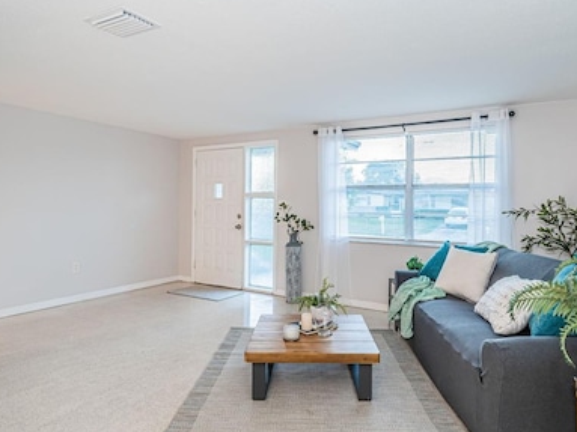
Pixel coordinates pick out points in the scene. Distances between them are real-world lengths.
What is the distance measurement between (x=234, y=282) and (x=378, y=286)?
89.4 inches

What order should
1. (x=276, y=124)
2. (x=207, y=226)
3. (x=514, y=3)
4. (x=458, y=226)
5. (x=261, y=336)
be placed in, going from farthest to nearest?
(x=207, y=226)
(x=276, y=124)
(x=458, y=226)
(x=261, y=336)
(x=514, y=3)

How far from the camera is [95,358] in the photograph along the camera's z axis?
3073 millimetres

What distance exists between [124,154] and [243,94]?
2590 millimetres

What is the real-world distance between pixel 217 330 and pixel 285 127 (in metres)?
2.76

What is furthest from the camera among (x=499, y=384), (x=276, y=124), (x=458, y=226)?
(x=276, y=124)

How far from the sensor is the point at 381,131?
4635mm

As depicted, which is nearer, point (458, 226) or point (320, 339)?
point (320, 339)

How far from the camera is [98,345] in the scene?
3.39 meters

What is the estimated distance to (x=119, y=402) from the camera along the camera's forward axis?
2.36 metres

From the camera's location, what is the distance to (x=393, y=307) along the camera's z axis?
341cm

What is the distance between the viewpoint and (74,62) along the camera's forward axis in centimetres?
320

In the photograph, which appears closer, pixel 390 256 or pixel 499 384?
pixel 499 384

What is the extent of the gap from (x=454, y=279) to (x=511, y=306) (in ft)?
6.52

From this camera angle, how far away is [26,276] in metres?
4.59

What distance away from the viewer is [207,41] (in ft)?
9.00

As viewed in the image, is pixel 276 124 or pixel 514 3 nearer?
pixel 514 3

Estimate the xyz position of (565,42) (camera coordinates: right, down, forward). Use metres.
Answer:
(1.82, -1.12, 2.56)

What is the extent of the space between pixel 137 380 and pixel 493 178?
3.67m

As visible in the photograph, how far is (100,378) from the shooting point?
2706 mm

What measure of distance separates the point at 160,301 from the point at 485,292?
12.6 feet

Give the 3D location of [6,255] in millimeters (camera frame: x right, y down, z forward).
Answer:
(-3006, 449, 4452)

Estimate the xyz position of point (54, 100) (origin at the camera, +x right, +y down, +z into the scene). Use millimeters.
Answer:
(-2337, -1145, 4280)
